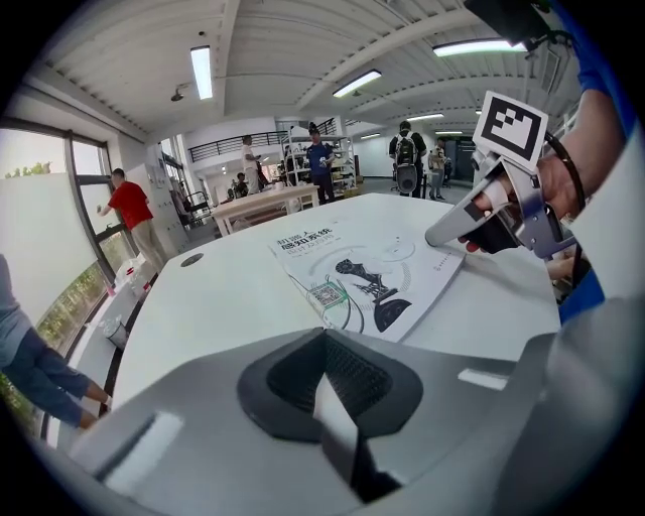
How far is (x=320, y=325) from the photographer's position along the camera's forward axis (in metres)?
0.12

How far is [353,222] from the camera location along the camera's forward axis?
1.057 feet

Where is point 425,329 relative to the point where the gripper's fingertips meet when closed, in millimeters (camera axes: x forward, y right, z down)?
(-11, 74, 3)

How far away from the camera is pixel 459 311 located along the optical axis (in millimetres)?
101

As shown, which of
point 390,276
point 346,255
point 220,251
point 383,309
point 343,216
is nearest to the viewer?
point 383,309

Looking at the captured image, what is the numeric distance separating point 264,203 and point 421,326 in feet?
4.50

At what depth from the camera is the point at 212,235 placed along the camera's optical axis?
3055mm

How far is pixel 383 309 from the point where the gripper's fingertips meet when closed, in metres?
0.04

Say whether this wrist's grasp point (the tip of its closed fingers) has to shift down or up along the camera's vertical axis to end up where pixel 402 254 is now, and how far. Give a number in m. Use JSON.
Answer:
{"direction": "up", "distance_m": 0.057}

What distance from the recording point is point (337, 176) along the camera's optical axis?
4.16m

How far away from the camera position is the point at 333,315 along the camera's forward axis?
0.397 ft

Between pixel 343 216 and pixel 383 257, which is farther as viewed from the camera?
pixel 343 216

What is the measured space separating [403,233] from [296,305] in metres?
0.21

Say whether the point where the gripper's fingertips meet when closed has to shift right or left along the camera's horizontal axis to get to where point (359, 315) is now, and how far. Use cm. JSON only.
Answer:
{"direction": "right", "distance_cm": 2.3}

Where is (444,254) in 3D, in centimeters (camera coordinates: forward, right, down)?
(16.8, 16.3, -0.4)

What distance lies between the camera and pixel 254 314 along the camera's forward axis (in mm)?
141

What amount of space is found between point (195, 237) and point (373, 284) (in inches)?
164.70

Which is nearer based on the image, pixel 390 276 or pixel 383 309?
pixel 383 309

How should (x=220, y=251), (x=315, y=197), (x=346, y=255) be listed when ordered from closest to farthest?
(x=346, y=255) → (x=220, y=251) → (x=315, y=197)

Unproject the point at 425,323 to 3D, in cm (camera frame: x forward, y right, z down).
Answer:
(10.3, 8.4, 5.3)

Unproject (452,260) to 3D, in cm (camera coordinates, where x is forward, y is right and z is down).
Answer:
(15.4, 16.1, 0.4)

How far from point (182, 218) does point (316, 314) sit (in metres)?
4.53

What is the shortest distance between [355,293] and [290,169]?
430.0 centimetres

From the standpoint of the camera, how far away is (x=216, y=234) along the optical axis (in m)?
3.03

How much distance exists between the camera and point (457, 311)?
10.2cm

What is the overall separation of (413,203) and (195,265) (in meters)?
0.62
